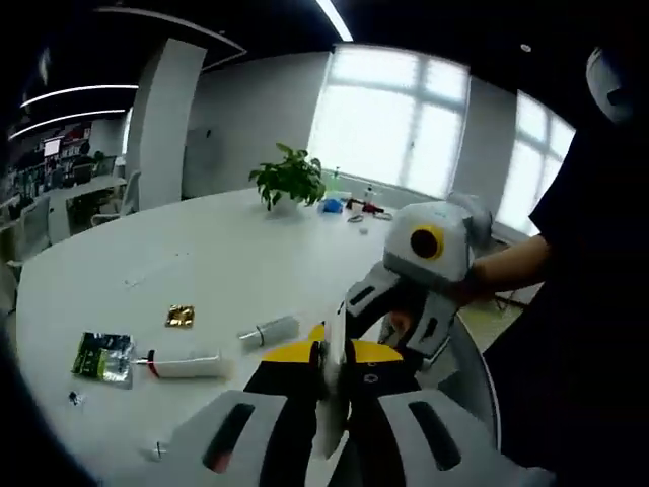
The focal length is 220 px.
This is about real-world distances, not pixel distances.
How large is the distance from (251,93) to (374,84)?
1.77 m

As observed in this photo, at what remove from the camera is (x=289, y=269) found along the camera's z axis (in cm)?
63.3

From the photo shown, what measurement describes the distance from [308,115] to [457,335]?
2743 millimetres

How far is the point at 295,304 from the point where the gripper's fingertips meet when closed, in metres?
0.39

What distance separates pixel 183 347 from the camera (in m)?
0.29

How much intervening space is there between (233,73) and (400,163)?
9.973 feet

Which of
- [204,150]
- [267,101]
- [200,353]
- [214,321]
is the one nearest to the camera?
[200,353]

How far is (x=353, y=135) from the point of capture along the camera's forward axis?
7.495 feet

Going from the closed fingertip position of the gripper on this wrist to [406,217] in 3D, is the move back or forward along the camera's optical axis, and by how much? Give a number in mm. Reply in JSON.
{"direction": "forward", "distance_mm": 34}

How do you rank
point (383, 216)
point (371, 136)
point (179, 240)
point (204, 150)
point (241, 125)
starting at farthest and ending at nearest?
point (204, 150), point (241, 125), point (371, 136), point (383, 216), point (179, 240)

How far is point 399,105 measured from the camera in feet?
6.56

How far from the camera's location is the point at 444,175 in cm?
208.5

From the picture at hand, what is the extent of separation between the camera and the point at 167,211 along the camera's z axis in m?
0.85

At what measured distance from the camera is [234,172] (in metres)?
2.88

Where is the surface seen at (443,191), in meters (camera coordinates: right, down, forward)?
(1.295, -0.587, 2.140)

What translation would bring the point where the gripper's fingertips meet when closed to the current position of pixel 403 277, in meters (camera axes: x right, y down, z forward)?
(0.069, -0.020, 0.059)

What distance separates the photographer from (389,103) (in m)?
2.03

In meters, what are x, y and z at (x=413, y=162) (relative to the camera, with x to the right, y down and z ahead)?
(0.945, -0.901, 2.169)

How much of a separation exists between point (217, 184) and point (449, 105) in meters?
3.46

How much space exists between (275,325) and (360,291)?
25.8cm

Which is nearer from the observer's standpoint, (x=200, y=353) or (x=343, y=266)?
(x=200, y=353)

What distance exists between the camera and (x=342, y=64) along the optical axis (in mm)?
2013

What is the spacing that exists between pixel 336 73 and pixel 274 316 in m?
2.82

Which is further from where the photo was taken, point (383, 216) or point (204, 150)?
point (204, 150)

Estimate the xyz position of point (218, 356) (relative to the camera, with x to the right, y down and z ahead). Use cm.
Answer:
(-17.5, 18.0, 27.5)

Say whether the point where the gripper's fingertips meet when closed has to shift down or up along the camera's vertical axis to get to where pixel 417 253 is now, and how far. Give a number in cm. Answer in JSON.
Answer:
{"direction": "up", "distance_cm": 4.3}

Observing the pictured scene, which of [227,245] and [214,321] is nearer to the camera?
[214,321]
